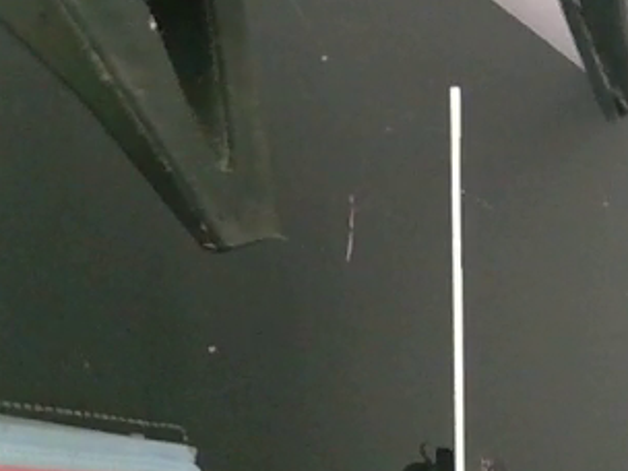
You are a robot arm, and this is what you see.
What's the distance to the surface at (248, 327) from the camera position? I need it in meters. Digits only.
0.322

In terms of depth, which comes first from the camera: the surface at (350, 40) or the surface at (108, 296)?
surface at (108, 296)

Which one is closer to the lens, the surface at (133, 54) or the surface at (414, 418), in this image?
surface at (133, 54)

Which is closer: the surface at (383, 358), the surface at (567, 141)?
surface at (383, 358)

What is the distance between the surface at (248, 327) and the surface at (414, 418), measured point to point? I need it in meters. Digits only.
0.090

